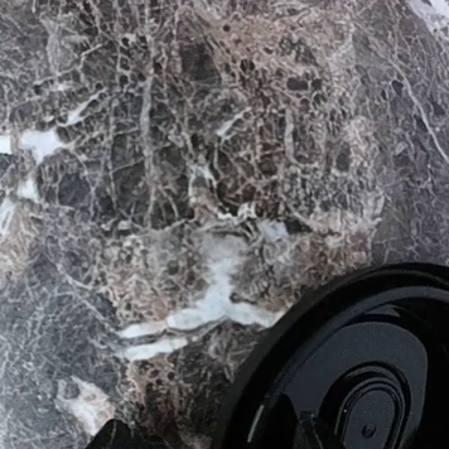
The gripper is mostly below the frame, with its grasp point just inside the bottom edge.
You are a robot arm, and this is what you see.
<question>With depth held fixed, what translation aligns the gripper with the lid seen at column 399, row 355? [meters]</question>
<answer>0.050m to the right and 0.008m up</answer>
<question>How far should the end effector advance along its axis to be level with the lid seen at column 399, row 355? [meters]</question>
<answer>0.018m</answer>
